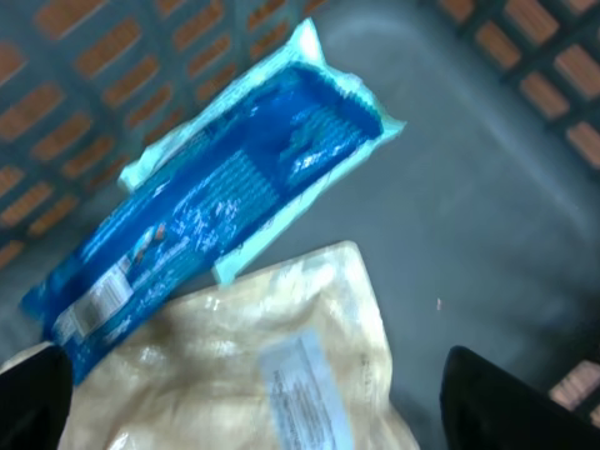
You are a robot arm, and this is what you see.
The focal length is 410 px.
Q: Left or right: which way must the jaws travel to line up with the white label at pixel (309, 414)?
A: right
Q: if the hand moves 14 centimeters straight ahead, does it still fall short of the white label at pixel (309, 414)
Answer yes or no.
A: no
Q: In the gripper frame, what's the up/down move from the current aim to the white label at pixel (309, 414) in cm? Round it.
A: down 9
